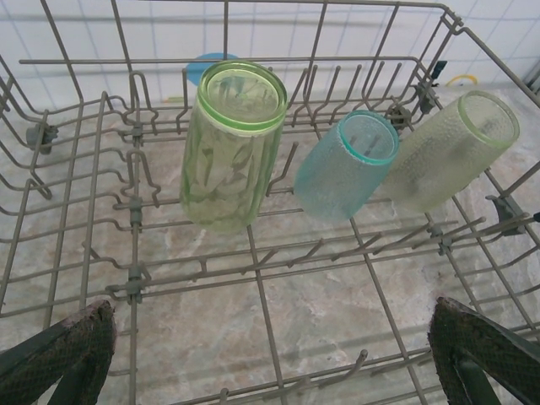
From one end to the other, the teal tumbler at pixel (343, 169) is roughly 4.5 inches.
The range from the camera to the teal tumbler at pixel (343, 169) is 10.8 inches.
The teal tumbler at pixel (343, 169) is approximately 2.6 inches in width.
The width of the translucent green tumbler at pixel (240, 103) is 2.6 inches.
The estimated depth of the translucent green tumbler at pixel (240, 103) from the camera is 8.6 inches.
